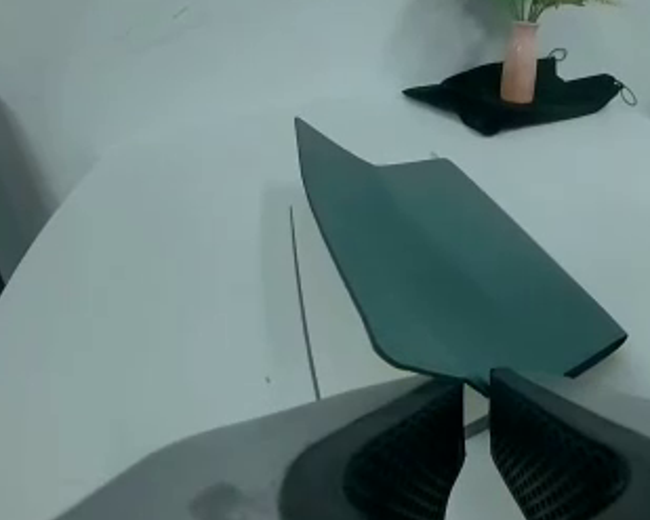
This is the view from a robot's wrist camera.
Say the depth of the dark teal cover at <447, 264>. Tell me briefly.
About 16.1 cm.
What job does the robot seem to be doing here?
Handling or folding a green sheet
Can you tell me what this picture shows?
A gripper is at the edge of a bent dark green sheet over a white surface, with a pink vase of greenery standing on a black cloth-like item behind it.
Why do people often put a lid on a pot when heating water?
A lid keeps the heat in, so the water boils faster.
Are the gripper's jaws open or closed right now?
Nearly closed
how far is the dark teal cover at <447, 264> from pixel <644, 175> in real life
Tell me briefly.
Just about 26.4 cm.
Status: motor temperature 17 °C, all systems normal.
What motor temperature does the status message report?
The motor temperature is reported as 17 °C.
